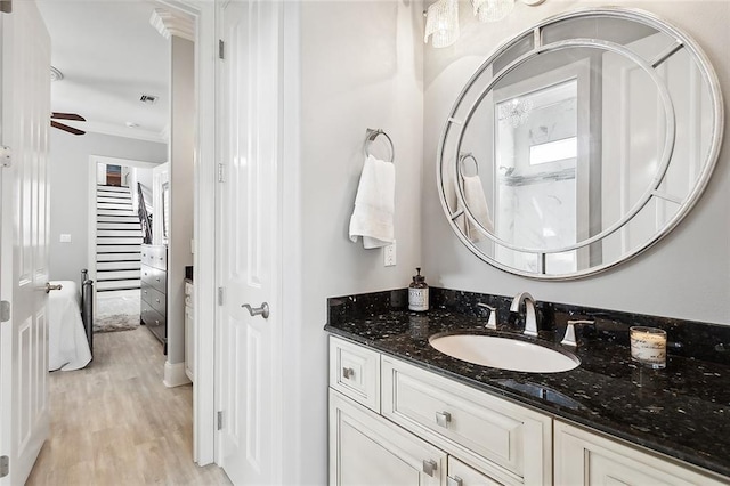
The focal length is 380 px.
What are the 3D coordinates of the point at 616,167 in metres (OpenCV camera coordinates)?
(0.82, -0.25, 1.23)

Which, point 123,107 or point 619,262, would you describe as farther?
point 123,107

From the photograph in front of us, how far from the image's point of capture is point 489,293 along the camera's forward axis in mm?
1570

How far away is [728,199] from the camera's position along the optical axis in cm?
102

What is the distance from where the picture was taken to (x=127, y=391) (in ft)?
9.61

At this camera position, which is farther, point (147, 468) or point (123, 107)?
point (123, 107)

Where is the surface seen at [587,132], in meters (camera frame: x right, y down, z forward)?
(0.76, -0.38, 1.29)

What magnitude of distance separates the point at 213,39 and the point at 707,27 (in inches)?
79.4

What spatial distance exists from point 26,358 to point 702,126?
275 centimetres

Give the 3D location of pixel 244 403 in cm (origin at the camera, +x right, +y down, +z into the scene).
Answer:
(-54, 72, 169)

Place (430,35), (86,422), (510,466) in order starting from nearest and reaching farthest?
1. (510,466)
2. (430,35)
3. (86,422)

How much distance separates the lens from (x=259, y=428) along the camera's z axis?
5.13ft

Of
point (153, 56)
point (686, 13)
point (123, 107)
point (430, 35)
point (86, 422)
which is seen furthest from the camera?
point (123, 107)

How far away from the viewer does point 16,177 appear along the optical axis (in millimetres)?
1572

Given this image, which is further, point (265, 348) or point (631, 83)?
point (265, 348)

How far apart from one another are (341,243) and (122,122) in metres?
5.60

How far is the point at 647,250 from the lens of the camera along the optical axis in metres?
1.16

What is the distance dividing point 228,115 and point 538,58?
4.58ft

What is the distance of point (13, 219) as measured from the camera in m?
1.53

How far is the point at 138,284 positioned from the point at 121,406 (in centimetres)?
597

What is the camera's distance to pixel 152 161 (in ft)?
20.1

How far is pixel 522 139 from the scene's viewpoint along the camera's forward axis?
1474 millimetres

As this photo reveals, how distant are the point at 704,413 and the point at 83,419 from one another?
10.4 feet
